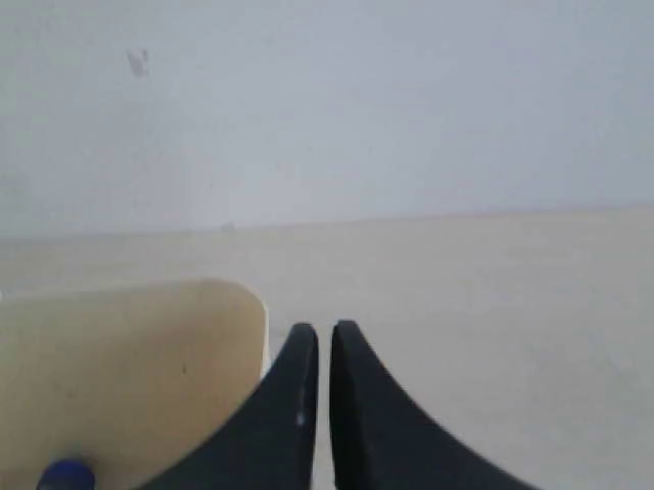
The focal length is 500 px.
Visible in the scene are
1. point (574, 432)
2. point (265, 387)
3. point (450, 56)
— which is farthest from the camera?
point (450, 56)

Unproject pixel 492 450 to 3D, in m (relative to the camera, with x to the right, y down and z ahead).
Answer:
(0.113, 0.154, 0.345)

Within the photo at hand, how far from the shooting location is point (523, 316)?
0.478 metres

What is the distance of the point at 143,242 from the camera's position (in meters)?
0.703

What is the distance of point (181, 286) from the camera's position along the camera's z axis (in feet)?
1.030

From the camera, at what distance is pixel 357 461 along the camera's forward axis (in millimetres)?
74

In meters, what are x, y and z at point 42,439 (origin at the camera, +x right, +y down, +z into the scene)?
(-0.197, 0.151, 0.354)

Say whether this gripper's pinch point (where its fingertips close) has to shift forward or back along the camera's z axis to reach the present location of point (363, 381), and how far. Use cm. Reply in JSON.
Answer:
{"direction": "back", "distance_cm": 3.1}

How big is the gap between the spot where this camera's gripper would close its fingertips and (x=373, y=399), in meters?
0.038

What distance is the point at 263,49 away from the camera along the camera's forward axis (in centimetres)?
57.7

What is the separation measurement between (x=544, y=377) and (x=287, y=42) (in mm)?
426

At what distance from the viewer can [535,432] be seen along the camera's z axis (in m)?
0.356

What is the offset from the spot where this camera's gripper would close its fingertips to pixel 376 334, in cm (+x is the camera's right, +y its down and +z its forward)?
(4.9, 7.2, 35.3)

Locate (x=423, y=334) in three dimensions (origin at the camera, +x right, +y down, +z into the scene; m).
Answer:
(0.091, 0.103, 0.467)

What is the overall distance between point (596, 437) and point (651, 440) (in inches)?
1.36

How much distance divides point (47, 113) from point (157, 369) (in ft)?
1.449

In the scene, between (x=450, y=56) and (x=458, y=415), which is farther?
(x=450, y=56)

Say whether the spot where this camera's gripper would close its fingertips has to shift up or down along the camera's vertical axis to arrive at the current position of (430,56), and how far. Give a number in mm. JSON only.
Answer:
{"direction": "up", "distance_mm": 222}

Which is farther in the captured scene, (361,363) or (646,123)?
(646,123)

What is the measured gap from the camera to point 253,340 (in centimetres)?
31.3

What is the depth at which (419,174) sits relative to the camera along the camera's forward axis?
653mm

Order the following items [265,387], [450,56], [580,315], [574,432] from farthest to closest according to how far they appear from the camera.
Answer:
[450,56], [580,315], [574,432], [265,387]

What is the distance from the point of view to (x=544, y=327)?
463 mm

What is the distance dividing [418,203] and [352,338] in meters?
0.582

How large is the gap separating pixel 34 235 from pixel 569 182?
738 mm

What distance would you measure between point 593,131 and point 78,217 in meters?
0.685
